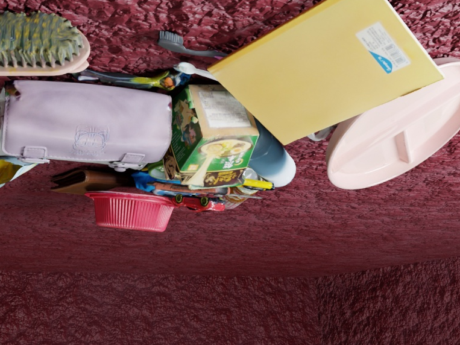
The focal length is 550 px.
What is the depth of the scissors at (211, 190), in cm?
94.9
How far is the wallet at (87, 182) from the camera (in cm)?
108.1
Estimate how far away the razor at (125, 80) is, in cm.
66.0
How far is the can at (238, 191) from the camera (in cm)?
110.3
